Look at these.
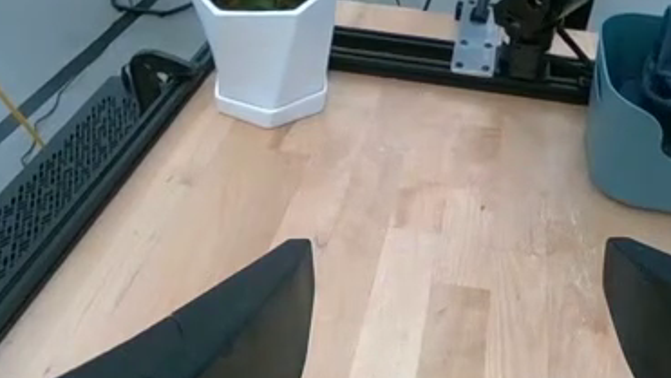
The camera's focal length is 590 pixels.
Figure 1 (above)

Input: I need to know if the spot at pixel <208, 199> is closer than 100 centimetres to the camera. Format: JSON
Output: {"estimate": true}
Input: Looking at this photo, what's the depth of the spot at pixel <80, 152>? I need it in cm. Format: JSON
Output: {"estimate_cm": 60.9}
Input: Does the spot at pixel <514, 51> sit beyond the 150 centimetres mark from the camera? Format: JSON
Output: {"estimate": false}
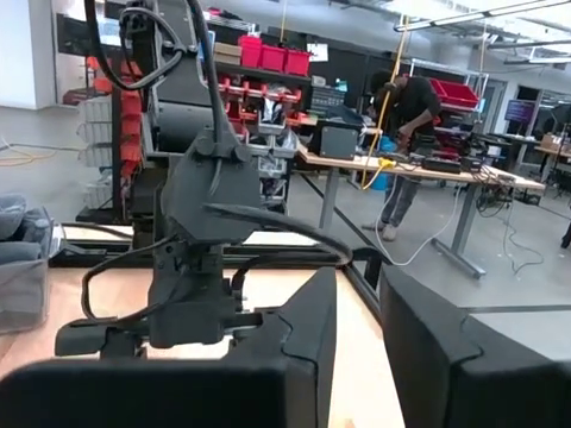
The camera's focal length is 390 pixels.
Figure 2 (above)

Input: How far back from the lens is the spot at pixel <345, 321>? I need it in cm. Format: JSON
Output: {"estimate_cm": 60.8}
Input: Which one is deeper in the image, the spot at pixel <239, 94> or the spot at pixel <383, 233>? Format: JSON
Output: {"estimate": "spot at pixel <383, 233>"}
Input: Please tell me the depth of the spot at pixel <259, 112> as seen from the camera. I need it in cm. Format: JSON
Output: {"estimate_cm": 212.1}
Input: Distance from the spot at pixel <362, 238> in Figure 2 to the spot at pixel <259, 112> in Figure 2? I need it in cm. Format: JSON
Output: {"estimate_cm": 143.9}
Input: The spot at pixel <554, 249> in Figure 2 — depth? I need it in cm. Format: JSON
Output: {"estimate_cm": 343.0}
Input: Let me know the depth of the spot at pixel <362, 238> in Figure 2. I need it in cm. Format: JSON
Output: {"estimate_cm": 308.4}
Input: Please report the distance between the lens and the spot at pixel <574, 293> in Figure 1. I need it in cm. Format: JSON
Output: {"estimate_cm": 46.6}
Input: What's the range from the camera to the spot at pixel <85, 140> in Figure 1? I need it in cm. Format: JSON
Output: {"estimate_cm": 62.7}
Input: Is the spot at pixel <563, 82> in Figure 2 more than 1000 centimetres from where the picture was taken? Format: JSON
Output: {"estimate": false}
